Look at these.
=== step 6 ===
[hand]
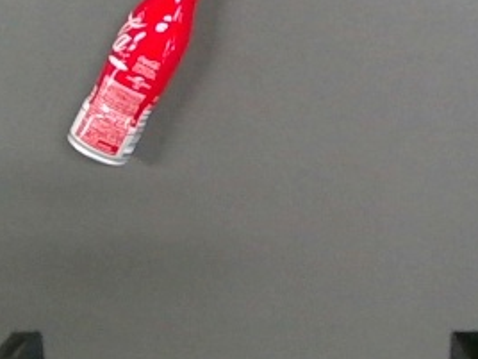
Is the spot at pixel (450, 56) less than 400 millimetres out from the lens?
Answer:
Nope
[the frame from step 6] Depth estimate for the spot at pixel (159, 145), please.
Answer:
Around 593 millimetres.
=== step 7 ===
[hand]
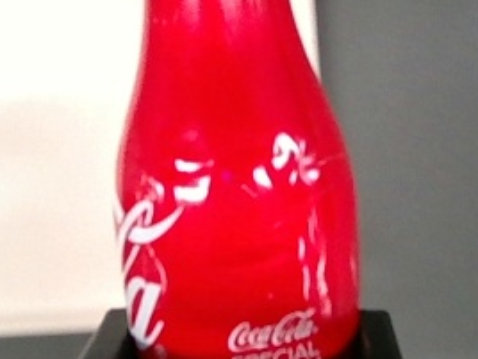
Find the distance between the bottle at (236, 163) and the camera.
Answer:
The depth is 124 millimetres.
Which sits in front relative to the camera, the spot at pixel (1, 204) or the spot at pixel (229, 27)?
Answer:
The spot at pixel (229, 27) is closer.
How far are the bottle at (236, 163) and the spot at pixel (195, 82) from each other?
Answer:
16 millimetres or so.
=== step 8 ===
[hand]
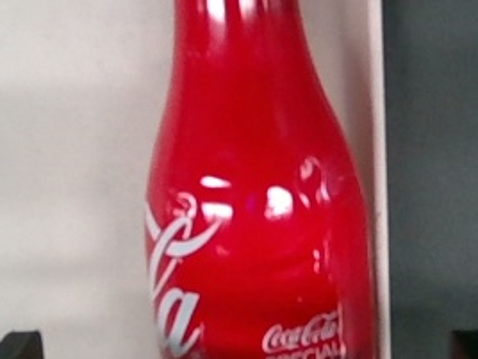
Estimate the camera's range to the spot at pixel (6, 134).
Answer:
Maybe 194 millimetres.
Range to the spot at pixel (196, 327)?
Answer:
Estimated at 150 millimetres.
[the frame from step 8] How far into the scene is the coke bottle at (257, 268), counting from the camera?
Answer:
About 143 millimetres.
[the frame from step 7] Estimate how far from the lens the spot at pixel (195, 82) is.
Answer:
I'd say 124 millimetres.
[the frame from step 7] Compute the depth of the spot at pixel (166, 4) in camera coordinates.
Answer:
About 125 millimetres from the camera.
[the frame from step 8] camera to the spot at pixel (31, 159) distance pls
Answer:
Maybe 195 millimetres.
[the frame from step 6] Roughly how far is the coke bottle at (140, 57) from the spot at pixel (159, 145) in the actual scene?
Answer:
Straight line: 92 millimetres.
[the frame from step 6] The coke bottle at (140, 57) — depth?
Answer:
About 527 millimetres.
